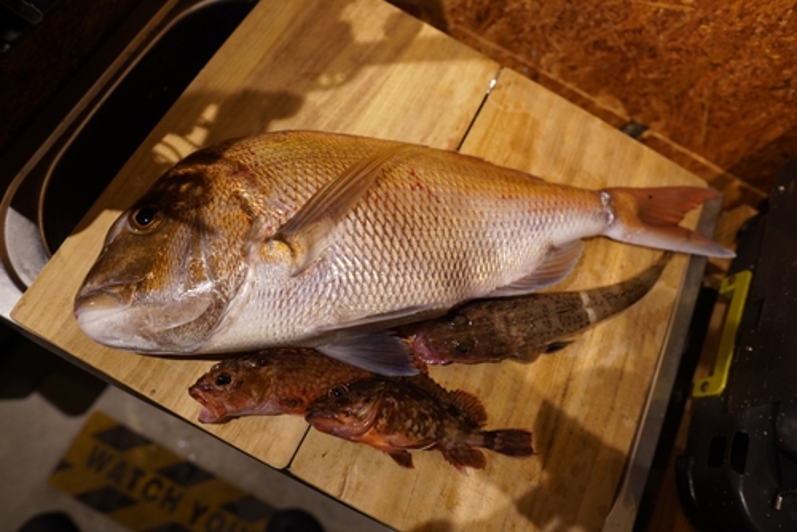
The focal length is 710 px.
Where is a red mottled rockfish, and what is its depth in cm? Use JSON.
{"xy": [415, 421], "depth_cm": 62.2}
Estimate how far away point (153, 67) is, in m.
0.79
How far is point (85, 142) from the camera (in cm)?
75.3
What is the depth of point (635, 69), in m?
0.81
